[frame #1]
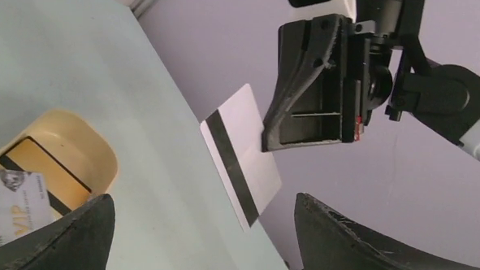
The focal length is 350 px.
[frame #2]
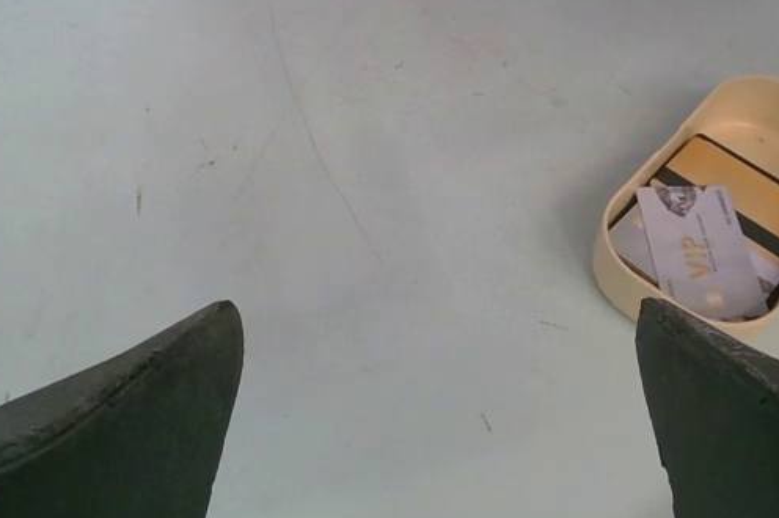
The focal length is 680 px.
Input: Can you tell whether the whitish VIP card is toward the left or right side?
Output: right
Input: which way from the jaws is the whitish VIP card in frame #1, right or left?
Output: left
